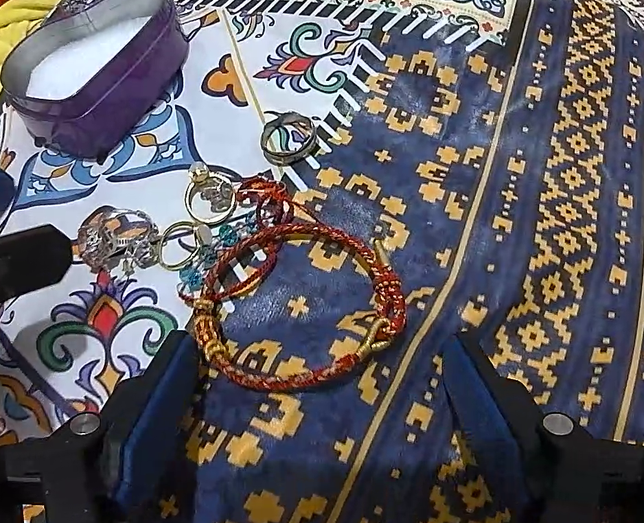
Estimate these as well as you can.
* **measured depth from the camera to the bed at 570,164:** 145 mm
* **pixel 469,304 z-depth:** 123 mm
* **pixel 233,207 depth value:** 148 mm
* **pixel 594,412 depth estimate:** 93 mm
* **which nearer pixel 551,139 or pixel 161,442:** pixel 161,442
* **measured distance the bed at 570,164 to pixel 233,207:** 132 mm
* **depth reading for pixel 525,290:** 124 mm
